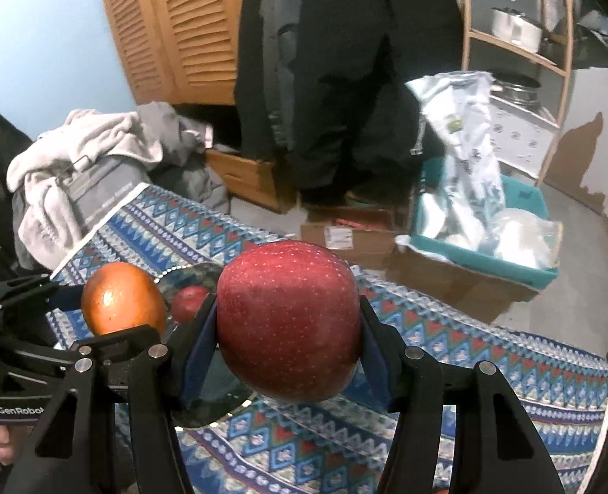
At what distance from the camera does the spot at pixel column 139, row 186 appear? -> 0.557 m from the camera.
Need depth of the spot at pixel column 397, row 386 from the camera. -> That's 0.067 m.
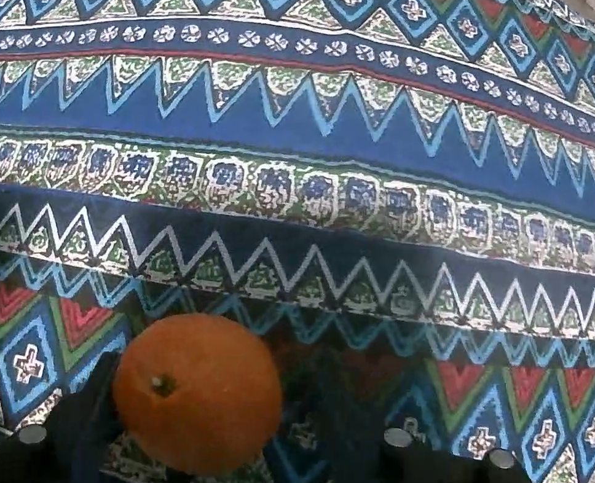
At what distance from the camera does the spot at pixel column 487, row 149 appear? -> 0.161 m from the camera.
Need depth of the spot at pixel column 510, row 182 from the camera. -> That's 0.157 m.
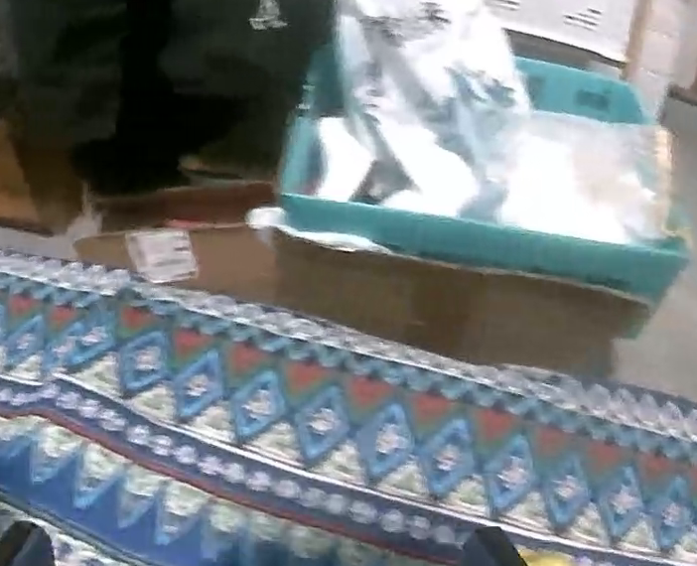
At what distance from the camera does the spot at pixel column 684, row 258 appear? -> 0.464 m from the camera.
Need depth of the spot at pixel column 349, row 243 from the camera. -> That's 0.492 m.
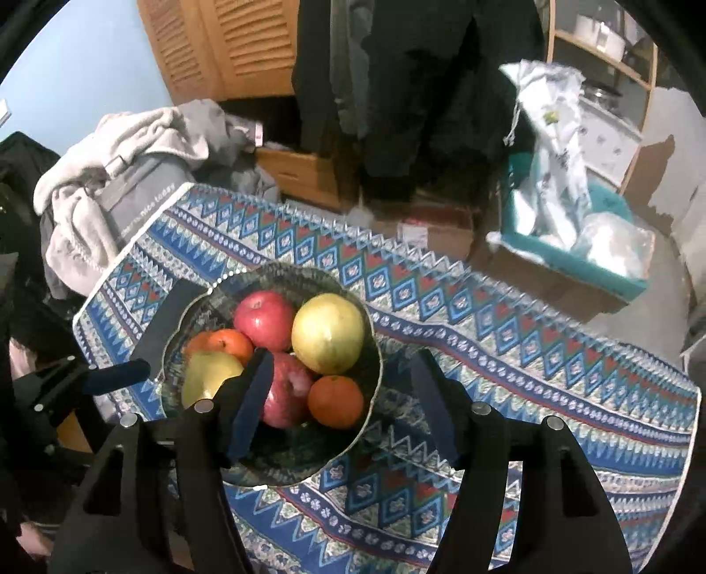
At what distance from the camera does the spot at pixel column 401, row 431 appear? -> 0.212 m from the camera.
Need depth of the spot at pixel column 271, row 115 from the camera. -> That's 0.840 m.
